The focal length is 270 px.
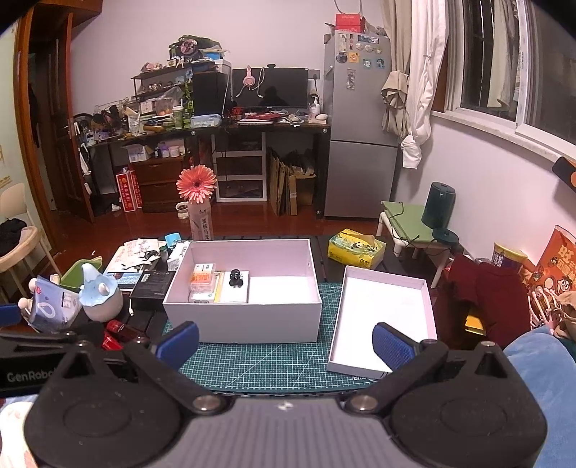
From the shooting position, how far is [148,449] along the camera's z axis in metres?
0.034

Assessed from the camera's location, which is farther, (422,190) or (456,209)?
(422,190)

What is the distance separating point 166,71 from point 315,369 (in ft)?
7.808

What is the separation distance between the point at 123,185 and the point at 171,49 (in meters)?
1.277

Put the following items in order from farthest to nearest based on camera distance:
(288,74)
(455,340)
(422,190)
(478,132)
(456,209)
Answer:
(288,74) → (422,190) → (456,209) → (478,132) → (455,340)

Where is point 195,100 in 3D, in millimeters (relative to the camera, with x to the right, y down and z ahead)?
(-643, -1141, 1567)

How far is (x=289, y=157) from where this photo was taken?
7.037 ft

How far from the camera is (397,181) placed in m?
1.836

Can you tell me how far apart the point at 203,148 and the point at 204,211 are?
4.886 ft

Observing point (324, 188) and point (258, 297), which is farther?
point (324, 188)

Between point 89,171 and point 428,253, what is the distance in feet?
8.800

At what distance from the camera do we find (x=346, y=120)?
1.550 metres

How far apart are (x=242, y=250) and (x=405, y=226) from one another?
0.962m

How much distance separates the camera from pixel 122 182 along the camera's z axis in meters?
1.985

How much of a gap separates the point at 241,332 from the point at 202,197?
0.332m

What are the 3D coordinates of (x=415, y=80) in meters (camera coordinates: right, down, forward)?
(0.734, -1.029, 1.135)

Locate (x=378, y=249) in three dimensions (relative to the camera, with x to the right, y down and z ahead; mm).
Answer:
(246, -33, 686)

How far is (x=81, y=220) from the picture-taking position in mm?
2045

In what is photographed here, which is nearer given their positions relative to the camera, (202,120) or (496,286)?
(496,286)

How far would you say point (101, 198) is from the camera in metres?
2.143

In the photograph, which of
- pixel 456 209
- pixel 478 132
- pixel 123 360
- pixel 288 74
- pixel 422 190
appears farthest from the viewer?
pixel 288 74

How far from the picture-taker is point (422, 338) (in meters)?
0.509

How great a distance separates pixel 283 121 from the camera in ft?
5.392
